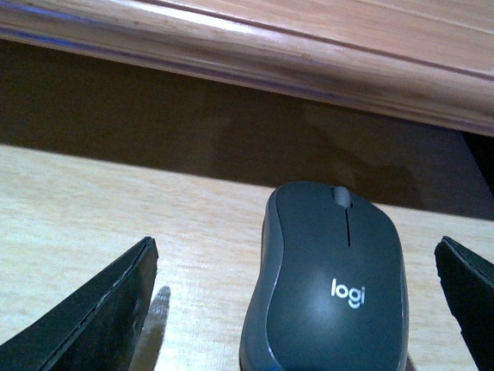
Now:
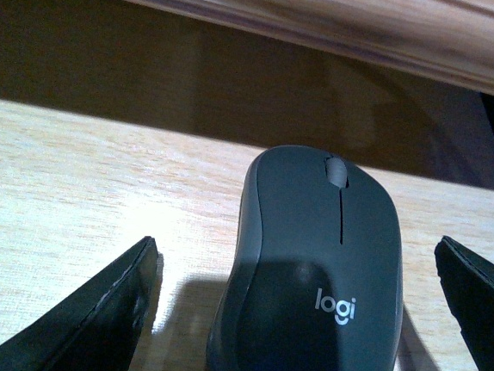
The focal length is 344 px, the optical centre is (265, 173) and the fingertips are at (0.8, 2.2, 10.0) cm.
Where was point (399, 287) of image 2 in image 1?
[403, 285]
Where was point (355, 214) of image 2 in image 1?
[360, 226]
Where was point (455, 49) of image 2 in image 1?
[423, 93]
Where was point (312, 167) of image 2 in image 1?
[321, 194]
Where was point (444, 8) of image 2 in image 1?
[409, 65]
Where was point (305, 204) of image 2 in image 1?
[317, 220]
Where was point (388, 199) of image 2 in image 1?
[387, 218]
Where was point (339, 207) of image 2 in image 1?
[345, 220]
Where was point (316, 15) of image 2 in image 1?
[314, 75]
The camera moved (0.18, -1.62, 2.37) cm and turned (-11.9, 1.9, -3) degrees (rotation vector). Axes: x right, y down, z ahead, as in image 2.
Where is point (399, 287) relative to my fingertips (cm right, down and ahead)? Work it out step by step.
Same point in image 1: (403, 285)
Lens distortion: small
Corrected for the turn = (403, 285) rotated by (11.9, -1.9, 3) degrees = (380, 215)
Parallax in y = 215 − 287 = -72 px
Pixels from centre = 215 − 173 = 42 px
Depth = (focal length × move down − pixels from centre × move ahead) / parallax = (344 × (-1.62) − 42 × 2.37) / (-72) = (-557.28 − 99.54) / (-72) = -656.82 / (-72) = 9.1 cm
Right of the camera = (x − centre x) × depth / focal length = (399 − 265) × 9.1 / 344 = 3.5 cm
Down from the camera = (y − centre y) × depth / focal length = (287 − 173) × 9.1 / 344 = 3.0 cm
From the fingertips = (right, down, depth) − fingertips = (3.5, 3.0, 9.1) − (0.8, 2.2, 10.0) = (2.7, 0.8, -0.9) cm
Between the fingers? maybe
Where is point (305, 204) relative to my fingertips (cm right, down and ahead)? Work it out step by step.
Same point in image 1: (317, 220)
Lens distortion: small
Corrected for the turn = (317, 220) rotated by (11.9, -1.9, 3) degrees = (304, 151)
Parallax in y = 151 − 204 = -53 px
Pixels from centre = 151 − 173 = -22 px
Depth = (focal length × move down − pixels from centre × move ahead) / parallax = (344 × (-1.62) − (-22) × 2.37) / (-53) = (-557.28 − (-52.14)) / (-53) = -505.14 / (-53) = 9.5 cm
Right of the camera = (x − centre x) × depth / focal length = (305 − 265) × 9.5 / 344 = 1.1 cm
Down from the camera = (y − centre y) × depth / focal length = (204 − 173) × 9.5 / 344 = 0.9 cm
From the fingertips = (right, down, depth) − fingertips = (1.1, 0.9, 9.5) − (0.8, 2.2, 10.0) = (0.3, -1.3, -0.5) cm
Between the fingers? maybe
